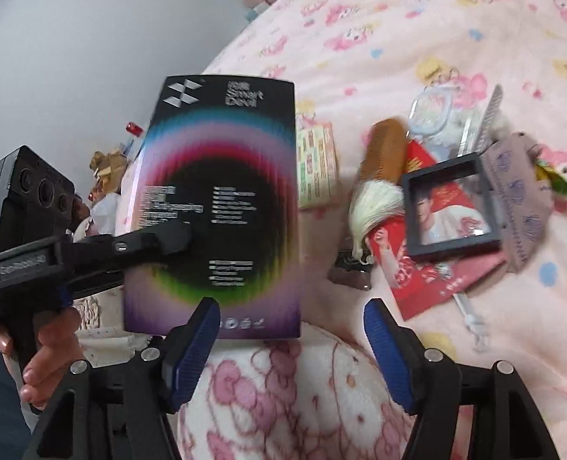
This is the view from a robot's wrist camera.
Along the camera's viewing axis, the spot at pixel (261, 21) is 69.5 centimeters out.
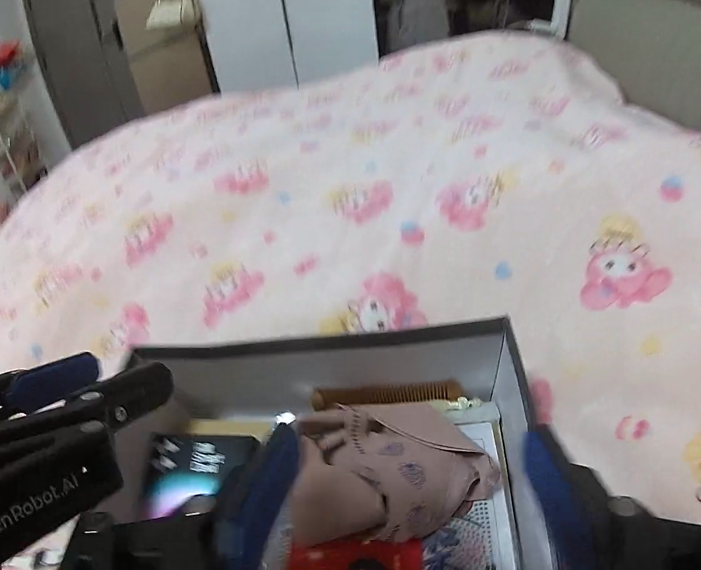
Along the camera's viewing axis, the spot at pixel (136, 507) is 24.3 centimeters out.
